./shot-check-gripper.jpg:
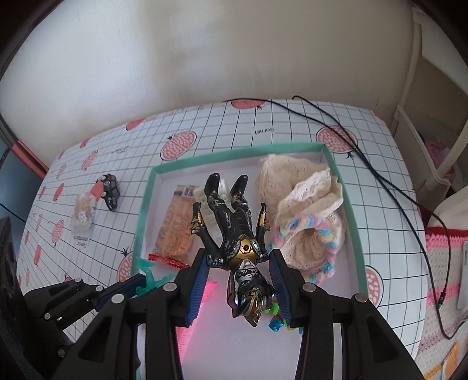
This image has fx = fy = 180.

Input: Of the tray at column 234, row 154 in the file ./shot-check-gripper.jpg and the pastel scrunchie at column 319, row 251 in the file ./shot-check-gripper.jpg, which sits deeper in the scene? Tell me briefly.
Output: The farther one is the tray.
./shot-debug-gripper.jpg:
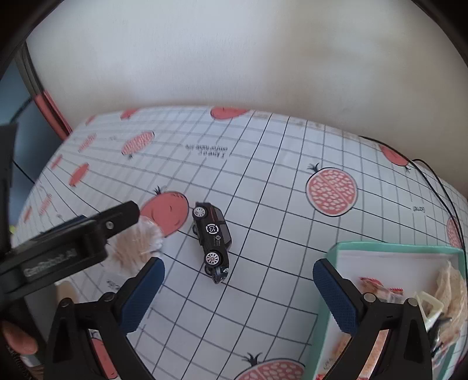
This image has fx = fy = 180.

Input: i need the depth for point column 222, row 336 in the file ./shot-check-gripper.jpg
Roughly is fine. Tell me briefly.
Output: Looks like 0.14 m.
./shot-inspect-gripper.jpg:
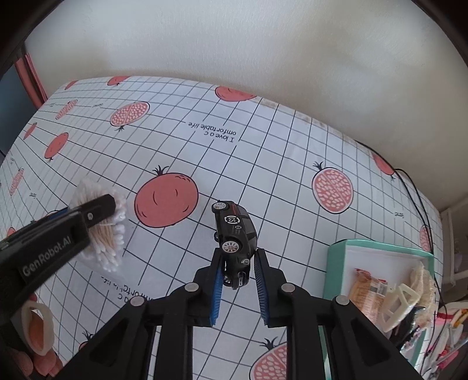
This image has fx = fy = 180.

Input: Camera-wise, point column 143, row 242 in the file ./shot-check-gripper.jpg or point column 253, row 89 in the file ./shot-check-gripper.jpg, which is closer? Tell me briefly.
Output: Point column 143, row 242 in the file ./shot-check-gripper.jpg, I think.
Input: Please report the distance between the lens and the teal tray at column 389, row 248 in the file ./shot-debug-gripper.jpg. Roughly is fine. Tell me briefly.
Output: That's 0.12 m.
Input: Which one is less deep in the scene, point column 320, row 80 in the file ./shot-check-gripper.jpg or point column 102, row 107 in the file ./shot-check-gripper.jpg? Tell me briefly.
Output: Pretty sure it's point column 320, row 80 in the file ./shot-check-gripper.jpg.
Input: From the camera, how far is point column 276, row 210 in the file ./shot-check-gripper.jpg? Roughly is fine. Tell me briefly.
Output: Point column 276, row 210 in the file ./shot-check-gripper.jpg sits about 0.15 m away.
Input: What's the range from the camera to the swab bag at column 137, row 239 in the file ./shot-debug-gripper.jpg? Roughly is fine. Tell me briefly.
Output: Maybe 0.15 m.
